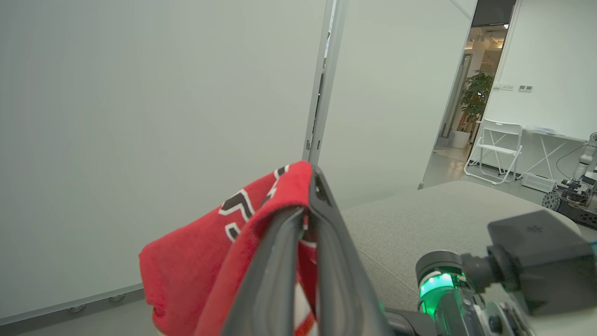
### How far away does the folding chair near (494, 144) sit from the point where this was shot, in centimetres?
The camera is 321.0 centimetres from the folding chair near (494, 144).

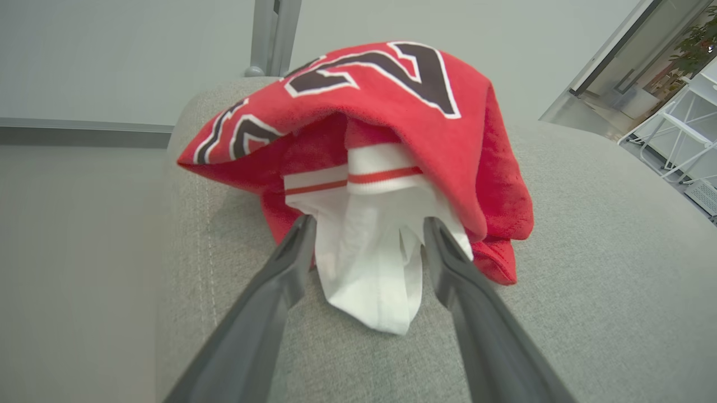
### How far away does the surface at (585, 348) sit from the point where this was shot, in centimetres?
The camera is 19.8 centimetres from the surface at (585, 348).

